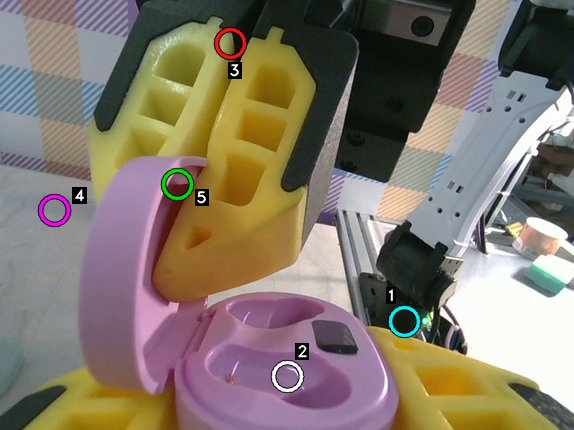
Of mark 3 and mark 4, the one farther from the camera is mark 4.
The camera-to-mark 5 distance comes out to 7 centimetres.
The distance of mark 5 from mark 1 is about 43 centimetres.
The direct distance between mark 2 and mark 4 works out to 62 centimetres.
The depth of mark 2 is 6 centimetres.
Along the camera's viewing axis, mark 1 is 44 centimetres out.
